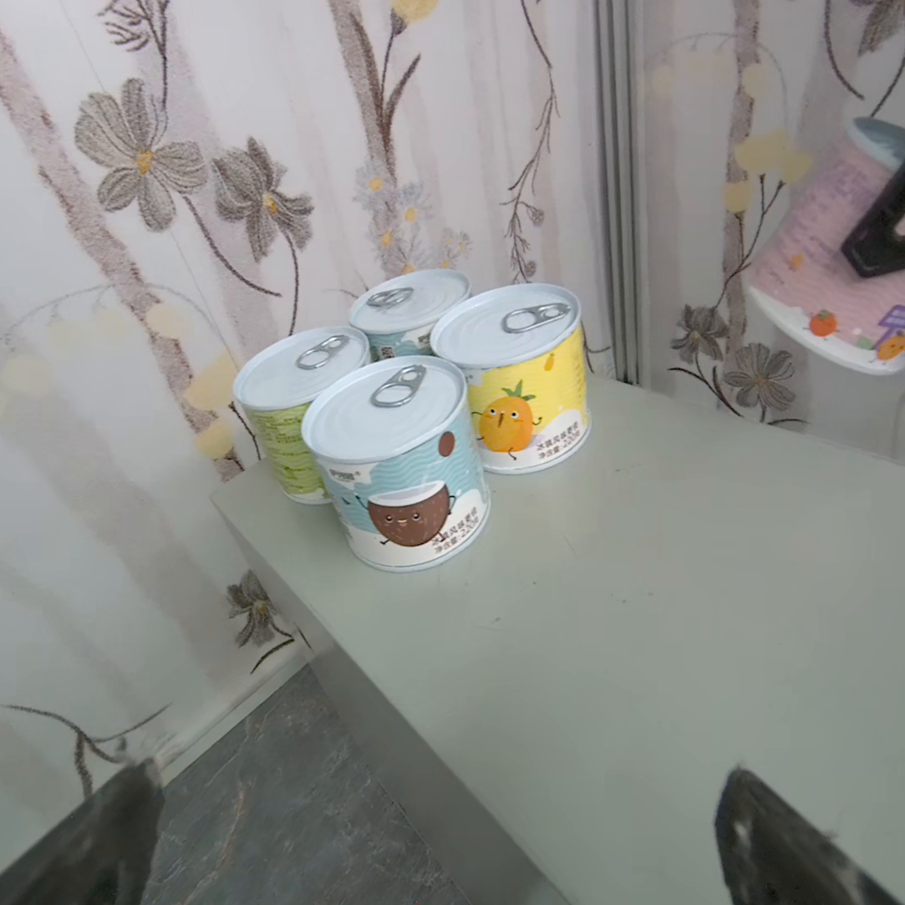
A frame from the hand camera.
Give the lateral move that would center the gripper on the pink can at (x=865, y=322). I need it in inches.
6.5 in right
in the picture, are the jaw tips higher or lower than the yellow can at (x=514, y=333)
lower
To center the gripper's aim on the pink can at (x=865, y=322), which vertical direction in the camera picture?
up
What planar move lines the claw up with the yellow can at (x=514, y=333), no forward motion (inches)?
1.6 in right, 0.8 in up
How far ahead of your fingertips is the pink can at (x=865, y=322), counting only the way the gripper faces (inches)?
around 5.9 in
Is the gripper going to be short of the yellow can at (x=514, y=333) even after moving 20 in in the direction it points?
no
